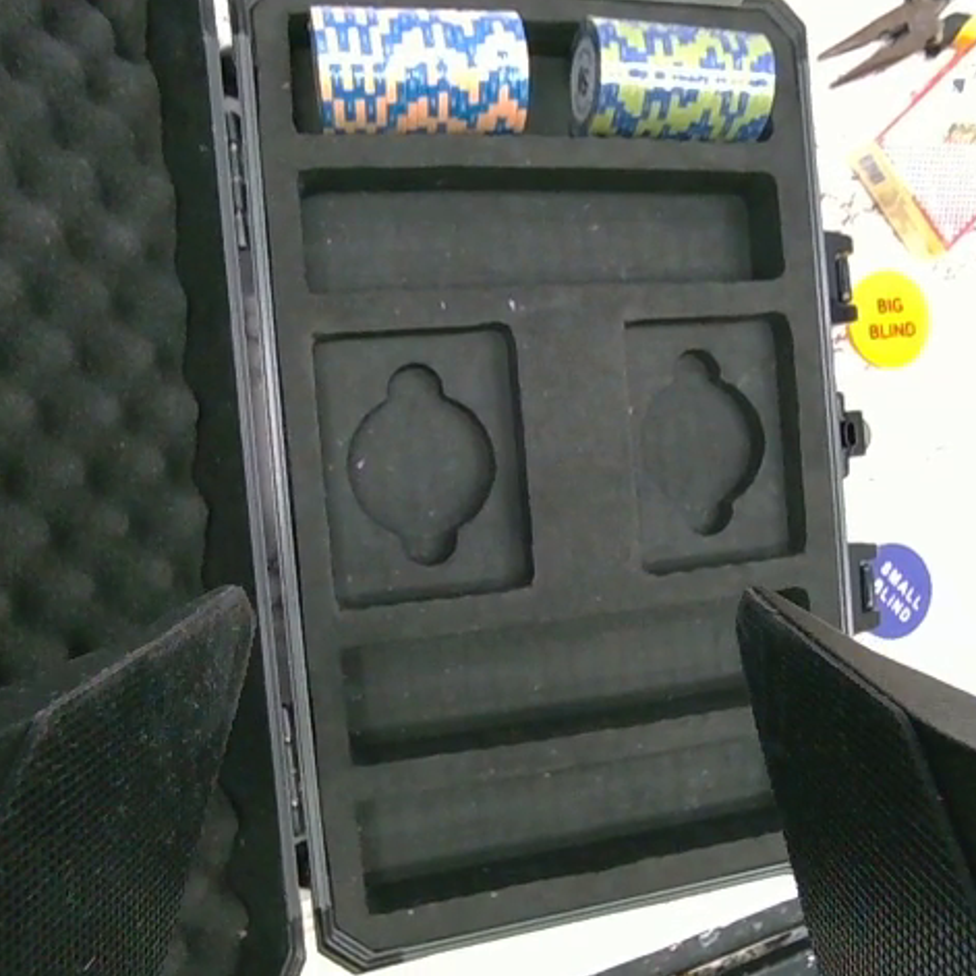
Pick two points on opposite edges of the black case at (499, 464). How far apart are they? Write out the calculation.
Real span ~ 22.6 cm
Edge pixels: (251, 487), (864, 431)
Span in pixels = sqrt((864 - 251)**2 + (487 - 431)**2) = 616 px
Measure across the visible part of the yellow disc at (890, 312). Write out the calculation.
Real span ~ 4.6 cm
Edge pixels: (890, 272), (890, 365)
Span in pixels = 365 - 272 = 93 px
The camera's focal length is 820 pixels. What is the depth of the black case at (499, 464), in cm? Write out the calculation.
Depth = focal length * real span / span in pixels = 820 * 22.6 / 616 = 30.1 cm
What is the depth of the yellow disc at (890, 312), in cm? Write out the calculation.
Depth = focal length * real span / span in pixels = 820 * 4.6 / 93 = 40.6 cm
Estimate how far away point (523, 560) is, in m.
0.285
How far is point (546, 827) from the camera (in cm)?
30.5
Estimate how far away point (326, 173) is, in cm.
26.4
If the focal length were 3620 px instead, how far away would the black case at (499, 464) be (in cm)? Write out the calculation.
Depth = focal length * real span / span in pixels = 3620 * 22.6 / 616 = 132.8 cm
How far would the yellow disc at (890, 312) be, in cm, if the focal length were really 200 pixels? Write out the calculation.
Depth = focal length * real span / span in pixels = 200 * 4.6 / 93 = 9.9 cm
